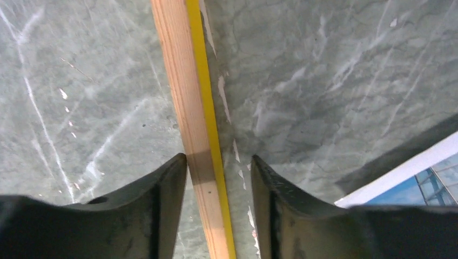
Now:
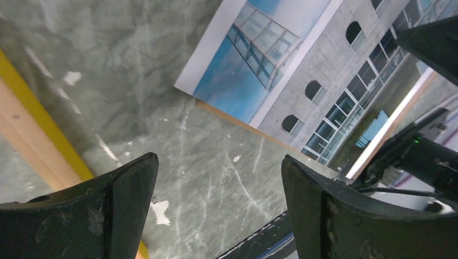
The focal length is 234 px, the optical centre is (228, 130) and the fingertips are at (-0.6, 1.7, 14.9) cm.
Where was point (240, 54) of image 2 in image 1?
[421, 194]
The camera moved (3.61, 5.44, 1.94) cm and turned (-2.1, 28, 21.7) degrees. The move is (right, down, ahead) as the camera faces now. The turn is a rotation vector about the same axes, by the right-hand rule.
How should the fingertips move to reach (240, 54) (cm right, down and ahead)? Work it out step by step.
Match in image 1: (421, 194)
Lens distortion: small
Corrected for the turn = (421, 194) rotated by (2.1, -28, -21.7) degrees = (283, 132)
Parallax in y = 132 - 54 = 78 px
Pixels from centre = 132 - 130 = 2 px
Depth = (focal length * move down - pixels from centre * move ahead) / parallax = (234 * 5.44 - 2 * 1.94) / 78 = (1272.96 - 3.88) / 78 = 1269.08 / 78 = 16.3 cm
Right of the camera = (x - centre x) * depth / focal length = (240 - 228) * 16.3 / 234 = 0.8 cm
Down from the camera = (y - centre y) * depth / focal length = (54 - 130) * 16.3 / 234 = -5.3 cm
From the fingertips = (right, down, depth) - fingertips = (0.8, -5.3, 16.3) - (-0.6, 1.7, 14.9) = (1.4, -7.0, 1.4) cm
Between the fingers? no
